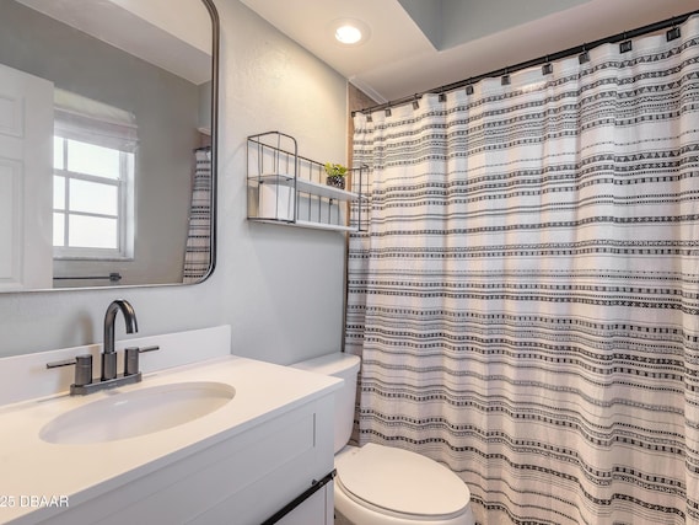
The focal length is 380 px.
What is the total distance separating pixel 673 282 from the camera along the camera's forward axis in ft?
3.91

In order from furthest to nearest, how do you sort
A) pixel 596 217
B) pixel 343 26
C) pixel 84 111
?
pixel 343 26
pixel 596 217
pixel 84 111

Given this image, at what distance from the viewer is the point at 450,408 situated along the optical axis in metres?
1.65

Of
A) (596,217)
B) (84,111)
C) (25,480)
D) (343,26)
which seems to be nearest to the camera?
(25,480)

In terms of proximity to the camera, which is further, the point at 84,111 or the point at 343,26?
the point at 343,26

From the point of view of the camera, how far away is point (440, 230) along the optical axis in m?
1.70

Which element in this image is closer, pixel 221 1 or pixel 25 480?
pixel 25 480

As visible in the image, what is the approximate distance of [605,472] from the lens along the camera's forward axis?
1.23 metres

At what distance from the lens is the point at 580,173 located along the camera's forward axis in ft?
4.39

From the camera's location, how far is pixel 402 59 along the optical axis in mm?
1716

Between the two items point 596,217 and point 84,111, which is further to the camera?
point 596,217

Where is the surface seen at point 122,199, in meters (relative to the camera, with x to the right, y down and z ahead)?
(-0.64, -0.18, 1.10)

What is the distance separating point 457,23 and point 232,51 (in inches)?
37.3

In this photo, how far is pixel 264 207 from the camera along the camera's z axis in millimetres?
1387

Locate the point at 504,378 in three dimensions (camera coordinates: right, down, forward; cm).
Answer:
(63, 47, 152)

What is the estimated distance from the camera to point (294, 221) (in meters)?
1.43

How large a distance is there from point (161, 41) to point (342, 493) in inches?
61.9

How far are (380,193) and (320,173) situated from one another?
315 mm

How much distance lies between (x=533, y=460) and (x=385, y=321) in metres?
0.81

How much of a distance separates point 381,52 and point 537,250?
3.55 feet

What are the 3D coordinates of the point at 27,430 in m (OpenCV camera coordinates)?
(-0.64, 0.33, 0.77)

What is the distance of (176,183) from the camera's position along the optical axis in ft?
4.00

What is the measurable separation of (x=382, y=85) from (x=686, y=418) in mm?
1861
